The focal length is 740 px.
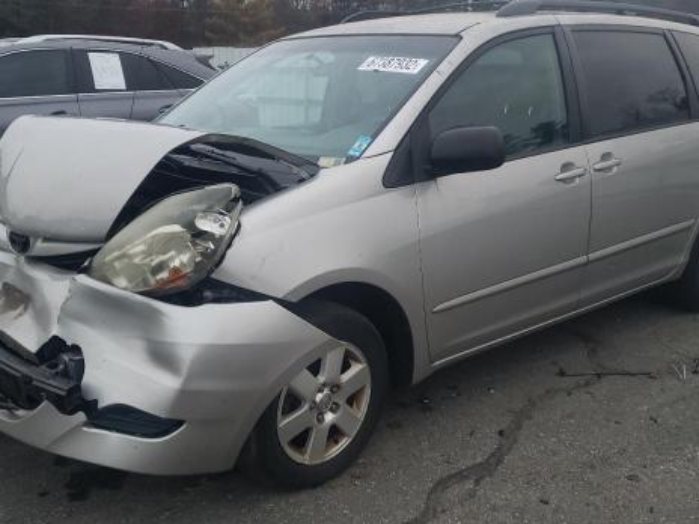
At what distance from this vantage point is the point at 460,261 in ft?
9.71

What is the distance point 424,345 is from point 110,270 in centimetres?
125

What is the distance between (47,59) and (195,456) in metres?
5.15

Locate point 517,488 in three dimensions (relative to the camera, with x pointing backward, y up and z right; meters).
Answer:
(-2.74, -0.83, 0.62)

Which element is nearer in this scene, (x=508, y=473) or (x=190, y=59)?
(x=508, y=473)

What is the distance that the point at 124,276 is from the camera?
2.31m

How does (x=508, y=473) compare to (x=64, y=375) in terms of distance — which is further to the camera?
(x=508, y=473)

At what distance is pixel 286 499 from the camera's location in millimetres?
2640

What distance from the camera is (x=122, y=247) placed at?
237cm

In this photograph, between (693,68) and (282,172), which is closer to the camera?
(282,172)

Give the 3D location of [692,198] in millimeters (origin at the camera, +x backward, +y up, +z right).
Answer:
(-4108, 359, 1922)

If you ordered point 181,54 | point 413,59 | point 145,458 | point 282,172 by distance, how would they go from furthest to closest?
point 181,54, point 413,59, point 282,172, point 145,458

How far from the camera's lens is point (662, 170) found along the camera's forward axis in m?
3.86

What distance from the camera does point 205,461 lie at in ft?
7.68

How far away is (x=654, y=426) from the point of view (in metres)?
3.22

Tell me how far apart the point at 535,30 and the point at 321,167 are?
140cm

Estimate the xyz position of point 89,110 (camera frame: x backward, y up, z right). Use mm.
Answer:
(-6411, 1314, -2251)

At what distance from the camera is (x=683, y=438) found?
10.2ft

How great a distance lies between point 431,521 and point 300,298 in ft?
2.89

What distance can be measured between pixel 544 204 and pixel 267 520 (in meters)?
1.76

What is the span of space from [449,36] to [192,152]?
1258 millimetres

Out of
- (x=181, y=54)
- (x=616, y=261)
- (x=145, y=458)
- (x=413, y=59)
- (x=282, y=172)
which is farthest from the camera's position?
(x=181, y=54)

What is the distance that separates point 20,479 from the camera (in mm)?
2727
